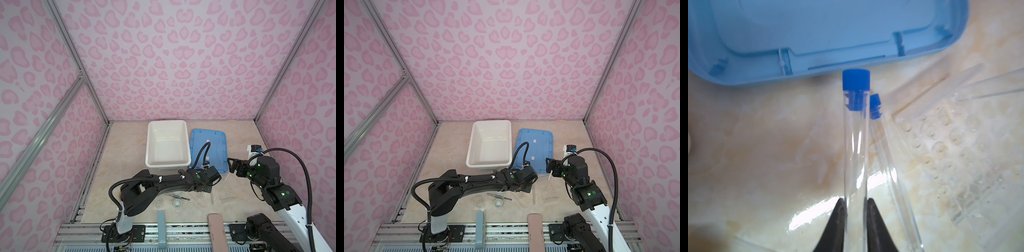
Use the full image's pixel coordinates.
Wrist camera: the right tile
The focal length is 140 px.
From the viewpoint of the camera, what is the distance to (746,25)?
0.375 ft

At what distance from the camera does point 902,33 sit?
135mm

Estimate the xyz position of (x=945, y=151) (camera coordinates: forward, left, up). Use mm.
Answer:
(152, -96, -25)

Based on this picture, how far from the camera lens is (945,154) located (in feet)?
0.499

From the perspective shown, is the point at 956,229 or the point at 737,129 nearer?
the point at 737,129

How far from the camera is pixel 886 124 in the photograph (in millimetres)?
141

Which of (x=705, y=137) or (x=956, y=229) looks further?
(x=956, y=229)

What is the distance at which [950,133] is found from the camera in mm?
152

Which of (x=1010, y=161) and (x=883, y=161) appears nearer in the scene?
(x=883, y=161)

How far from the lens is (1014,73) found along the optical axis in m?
0.165

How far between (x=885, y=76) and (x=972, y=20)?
11.7 cm

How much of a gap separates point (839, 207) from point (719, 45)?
148mm

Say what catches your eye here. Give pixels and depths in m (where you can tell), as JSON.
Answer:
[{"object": "table", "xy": [756, 131], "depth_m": 0.122}, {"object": "clear well plate", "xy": [953, 153]}, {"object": "blue lid", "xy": [810, 32], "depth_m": 0.122}, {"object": "clear blue-capped tube", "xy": [855, 139]}]

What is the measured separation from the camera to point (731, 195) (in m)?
0.120

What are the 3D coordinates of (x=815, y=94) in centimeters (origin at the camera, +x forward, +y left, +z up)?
(12.9, 3.7, 2.7)

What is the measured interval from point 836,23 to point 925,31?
8.9cm

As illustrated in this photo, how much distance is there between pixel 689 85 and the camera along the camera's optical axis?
0.369 feet

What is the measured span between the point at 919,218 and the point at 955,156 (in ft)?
0.240
